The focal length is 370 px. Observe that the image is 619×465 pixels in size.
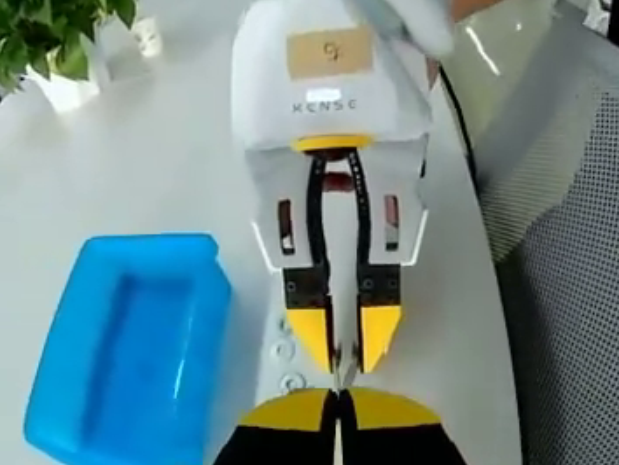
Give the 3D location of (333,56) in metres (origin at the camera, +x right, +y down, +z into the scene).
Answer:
(0.006, -0.050, 0.097)

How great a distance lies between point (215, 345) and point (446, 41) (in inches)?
8.59

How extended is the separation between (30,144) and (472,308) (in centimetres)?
71.7

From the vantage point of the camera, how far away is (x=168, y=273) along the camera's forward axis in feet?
0.884

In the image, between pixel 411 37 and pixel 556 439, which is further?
pixel 556 439

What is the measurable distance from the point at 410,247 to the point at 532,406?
0.160 m

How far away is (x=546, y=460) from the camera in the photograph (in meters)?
0.168

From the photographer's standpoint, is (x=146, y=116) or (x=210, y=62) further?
(x=210, y=62)

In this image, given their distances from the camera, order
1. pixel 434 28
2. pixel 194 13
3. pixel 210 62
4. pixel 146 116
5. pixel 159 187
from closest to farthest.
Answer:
pixel 434 28 → pixel 159 187 → pixel 146 116 → pixel 210 62 → pixel 194 13

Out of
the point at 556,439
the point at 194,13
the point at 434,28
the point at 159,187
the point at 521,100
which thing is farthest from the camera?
the point at 194,13

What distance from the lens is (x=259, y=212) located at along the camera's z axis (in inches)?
6.96

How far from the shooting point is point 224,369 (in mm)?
232

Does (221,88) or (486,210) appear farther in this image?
(221,88)

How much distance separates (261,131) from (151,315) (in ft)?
0.692

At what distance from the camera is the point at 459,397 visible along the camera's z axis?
0.639 feet

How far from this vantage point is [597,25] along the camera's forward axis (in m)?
1.118

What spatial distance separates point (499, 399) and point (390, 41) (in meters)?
0.205

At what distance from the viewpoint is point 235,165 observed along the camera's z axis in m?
0.360

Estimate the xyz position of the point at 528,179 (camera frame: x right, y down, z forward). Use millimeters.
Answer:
(184, -44, 268)

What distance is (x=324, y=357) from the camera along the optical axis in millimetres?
192

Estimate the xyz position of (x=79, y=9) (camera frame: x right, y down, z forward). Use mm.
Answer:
(-369, -342, 415)

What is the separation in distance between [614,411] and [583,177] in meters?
0.159

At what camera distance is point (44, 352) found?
0.197m
